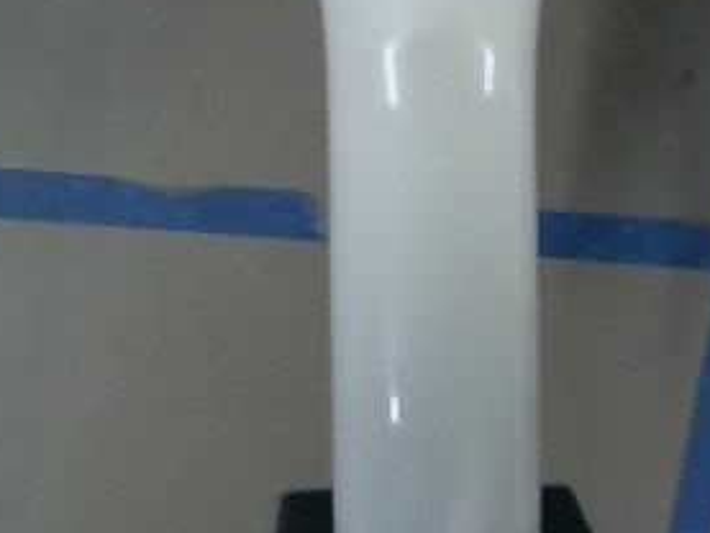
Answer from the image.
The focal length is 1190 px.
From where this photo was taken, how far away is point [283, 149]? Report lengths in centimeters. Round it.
About 22 cm.
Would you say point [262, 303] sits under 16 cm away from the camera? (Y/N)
N
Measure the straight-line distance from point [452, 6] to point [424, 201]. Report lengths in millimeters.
21 mm or so.
